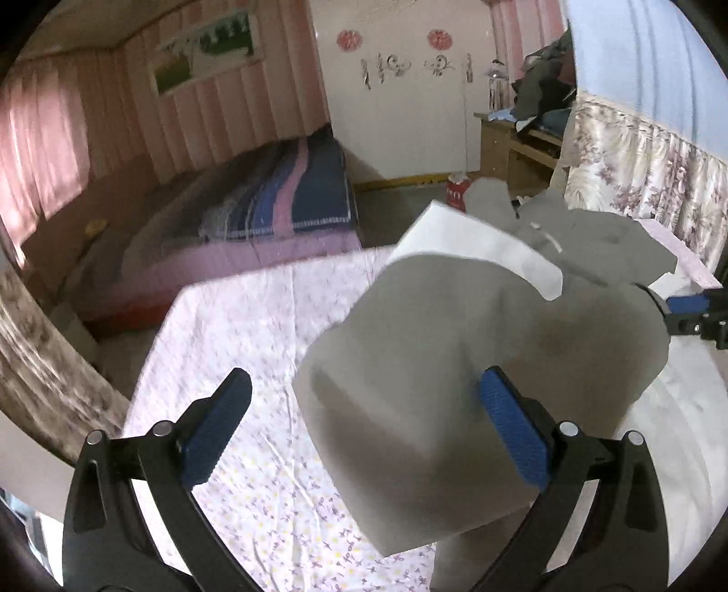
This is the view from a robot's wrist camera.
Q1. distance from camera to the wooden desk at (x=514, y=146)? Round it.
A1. The camera is 1.32 meters from the wooden desk at (x=514, y=146).

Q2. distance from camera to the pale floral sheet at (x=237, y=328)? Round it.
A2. The camera is 0.30 meters from the pale floral sheet at (x=237, y=328).

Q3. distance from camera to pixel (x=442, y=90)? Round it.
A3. The camera is 1.85 meters from pixel (x=442, y=90).

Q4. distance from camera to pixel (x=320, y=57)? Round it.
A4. The camera is 1.60 meters from pixel (x=320, y=57).

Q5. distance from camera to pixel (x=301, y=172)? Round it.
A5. The camera is 1.38 meters from pixel (x=301, y=172).

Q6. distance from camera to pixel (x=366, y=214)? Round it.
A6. The camera is 2.05 meters from pixel (x=366, y=214).

